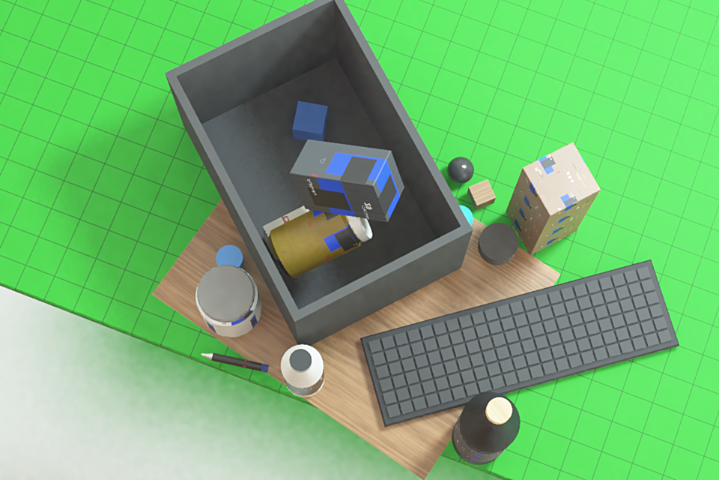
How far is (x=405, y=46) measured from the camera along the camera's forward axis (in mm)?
2181

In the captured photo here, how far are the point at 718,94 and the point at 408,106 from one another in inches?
18.20

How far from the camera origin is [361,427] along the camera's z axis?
2.042 metres

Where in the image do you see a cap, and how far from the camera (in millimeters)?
(498, 244), 2076 millimeters

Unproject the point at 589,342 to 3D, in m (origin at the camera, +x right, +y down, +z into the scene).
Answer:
(0.326, 0.145, 2.058)

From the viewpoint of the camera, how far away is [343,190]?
186.7cm

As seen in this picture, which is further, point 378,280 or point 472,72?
point 472,72

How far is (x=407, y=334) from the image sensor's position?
6.758 feet

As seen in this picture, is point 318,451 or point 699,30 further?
point 318,451

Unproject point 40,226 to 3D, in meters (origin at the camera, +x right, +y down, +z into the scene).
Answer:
(-0.463, -0.020, 2.112)

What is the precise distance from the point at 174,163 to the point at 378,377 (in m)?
0.437

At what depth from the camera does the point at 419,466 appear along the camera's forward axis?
202.9 centimetres

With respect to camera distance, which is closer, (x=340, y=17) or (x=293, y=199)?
(x=340, y=17)

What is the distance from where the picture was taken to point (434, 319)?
206.5 cm

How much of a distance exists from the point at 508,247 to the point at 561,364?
7.10 inches

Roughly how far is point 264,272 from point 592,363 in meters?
0.481

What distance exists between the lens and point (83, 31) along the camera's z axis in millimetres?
2185

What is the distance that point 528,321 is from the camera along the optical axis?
2.065m

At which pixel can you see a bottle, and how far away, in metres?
[302,370], 1.908 metres
